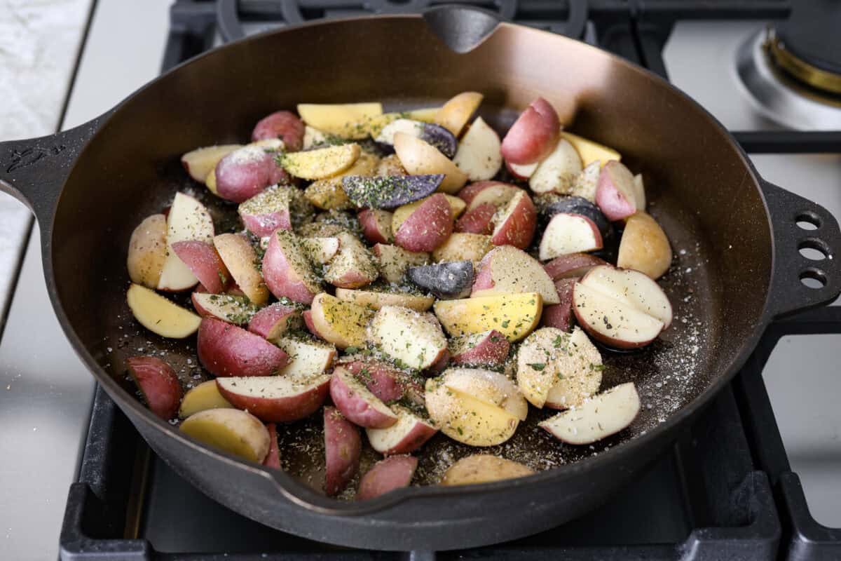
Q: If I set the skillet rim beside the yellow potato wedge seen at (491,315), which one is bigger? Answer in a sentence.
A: Of the two objects, the skillet rim and the yellow potato wedge seen at (491,315), the larger is the skillet rim.
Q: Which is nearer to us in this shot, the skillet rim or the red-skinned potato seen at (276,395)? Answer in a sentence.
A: When the skillet rim and the red-skinned potato seen at (276,395) are compared by distance to the camera, the closer is the skillet rim.
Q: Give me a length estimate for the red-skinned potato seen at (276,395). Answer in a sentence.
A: The longest measurement of the red-skinned potato seen at (276,395) is around 0.046 meters.
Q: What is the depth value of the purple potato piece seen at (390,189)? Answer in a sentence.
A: The z-distance from the camera to the purple potato piece seen at (390,189) is 0.631 meters.
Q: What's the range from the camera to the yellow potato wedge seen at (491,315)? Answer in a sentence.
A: The distance from the camera to the yellow potato wedge seen at (491,315) comes out to 0.592 meters.
